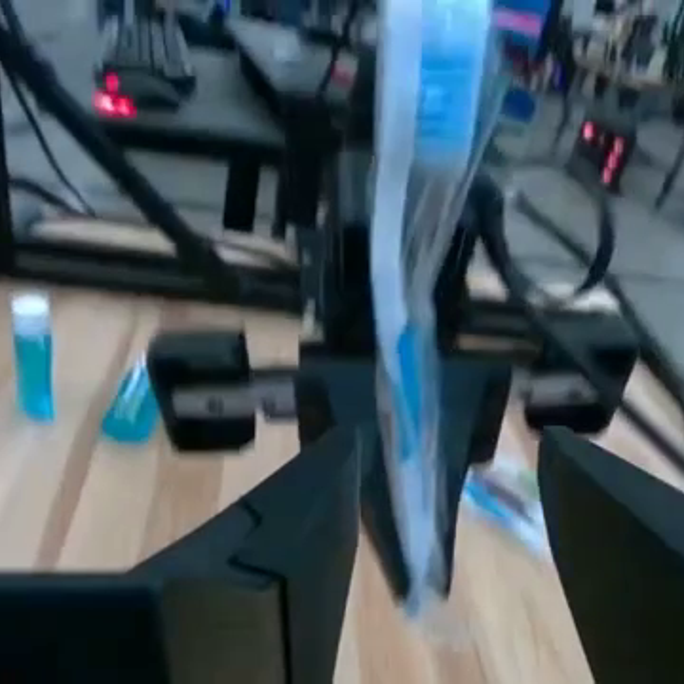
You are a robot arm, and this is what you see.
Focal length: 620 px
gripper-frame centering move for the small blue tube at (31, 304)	left 10 in, then down 3 in
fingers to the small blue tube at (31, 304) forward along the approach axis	12 in
